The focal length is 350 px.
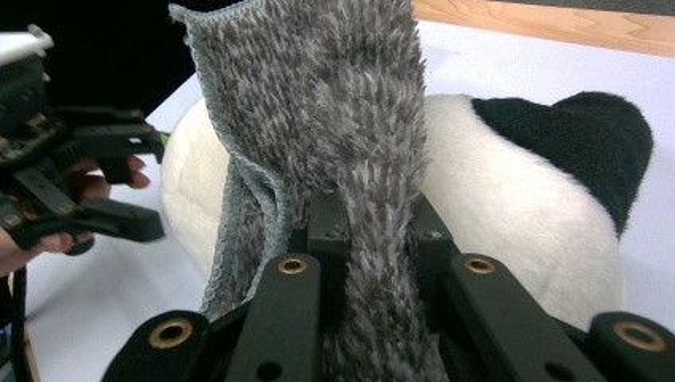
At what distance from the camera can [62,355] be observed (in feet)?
0.999

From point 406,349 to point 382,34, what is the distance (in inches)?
3.16

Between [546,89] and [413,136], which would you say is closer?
[413,136]

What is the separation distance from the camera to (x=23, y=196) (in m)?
0.202

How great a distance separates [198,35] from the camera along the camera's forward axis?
12.1 cm

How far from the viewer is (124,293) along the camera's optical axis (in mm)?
318

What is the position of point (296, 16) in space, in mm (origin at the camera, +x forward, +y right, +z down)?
(116, -13, -58)

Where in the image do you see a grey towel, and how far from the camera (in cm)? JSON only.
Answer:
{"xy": [335, 102], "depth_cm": 9.5}

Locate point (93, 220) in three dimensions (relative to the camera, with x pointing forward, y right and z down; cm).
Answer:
(19.9, -14.1, 1.7)

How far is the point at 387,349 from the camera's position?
73 millimetres

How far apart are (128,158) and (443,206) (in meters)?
0.236

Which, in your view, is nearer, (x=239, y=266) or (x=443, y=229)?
(x=443, y=229)

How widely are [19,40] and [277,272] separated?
0.224 meters

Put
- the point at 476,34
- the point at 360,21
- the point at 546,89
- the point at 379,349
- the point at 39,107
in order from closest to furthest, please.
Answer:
the point at 379,349 → the point at 360,21 → the point at 39,107 → the point at 546,89 → the point at 476,34

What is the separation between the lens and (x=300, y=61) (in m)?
0.112

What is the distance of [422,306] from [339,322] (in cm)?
1.9

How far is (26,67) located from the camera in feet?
0.635

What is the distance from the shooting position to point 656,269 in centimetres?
18.8
